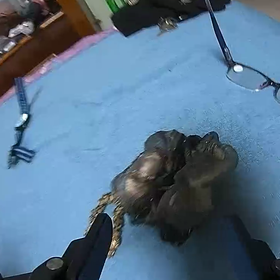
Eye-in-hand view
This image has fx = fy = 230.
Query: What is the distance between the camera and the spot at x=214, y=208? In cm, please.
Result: 19.2 centimeters.
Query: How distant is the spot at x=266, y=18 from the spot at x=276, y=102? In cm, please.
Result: 22.0 centimeters.
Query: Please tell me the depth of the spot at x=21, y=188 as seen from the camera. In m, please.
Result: 0.329 meters.
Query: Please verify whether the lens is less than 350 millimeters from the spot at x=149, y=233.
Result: Yes.
